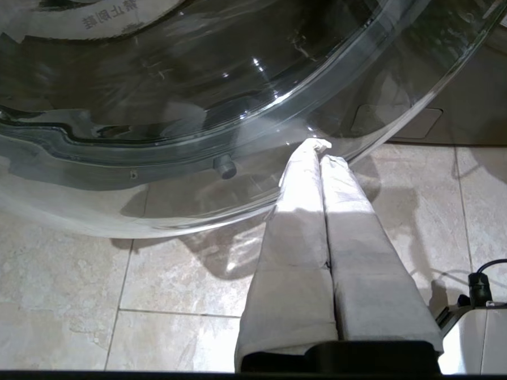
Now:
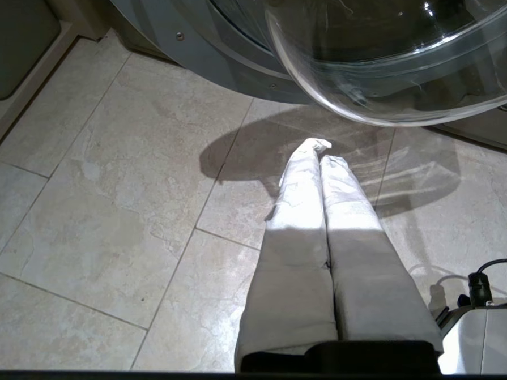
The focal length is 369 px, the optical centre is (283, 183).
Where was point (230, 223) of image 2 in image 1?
[156, 293]
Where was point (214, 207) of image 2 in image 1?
[135, 281]
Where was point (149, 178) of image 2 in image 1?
[56, 267]
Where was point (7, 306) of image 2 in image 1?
out of view
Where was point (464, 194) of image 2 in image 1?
[387, 197]
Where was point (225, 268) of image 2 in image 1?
[160, 345]
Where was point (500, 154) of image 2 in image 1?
[413, 147]
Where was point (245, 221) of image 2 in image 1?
[171, 286]
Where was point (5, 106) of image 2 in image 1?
out of view
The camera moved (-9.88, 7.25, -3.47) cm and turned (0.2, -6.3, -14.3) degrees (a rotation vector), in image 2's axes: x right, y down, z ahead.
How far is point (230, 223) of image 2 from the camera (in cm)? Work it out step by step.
Same point in image 1: (156, 293)
Lens distortion: small
Corrected for the turn = (156, 293) rotated by (-0.2, 6.3, 14.3) degrees = (177, 262)
Shift in x = 177 - 230 = -53 px
Pixels from centre = 177 - 283 = -106 px
Depth = (focal length * move right - pixels from centre * move ahead) / shift = (369 * (-9.88) - (-106) * (-3.47)) / (-53) = (-3645.72 - 367.82) / (-53) = -4013.54 / (-53) = 75.7 cm
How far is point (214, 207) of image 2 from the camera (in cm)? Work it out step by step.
Same point in image 1: (135, 281)
Lens distortion: small
Corrected for the turn = (135, 281) rotated by (-0.2, 6.3, 14.3) degrees = (161, 245)
Shift in x = 161 - 214 = -53 px
Pixels from centre = 161 - 283 = -122 px
Depth = (focal length * move right - pixels from centre * move ahead) / shift = (369 * (-9.88) - (-122) * (-3.47)) / (-53) = (-3645.72 - 423.34) / (-53) = -4069.06 / (-53) = 76.8 cm
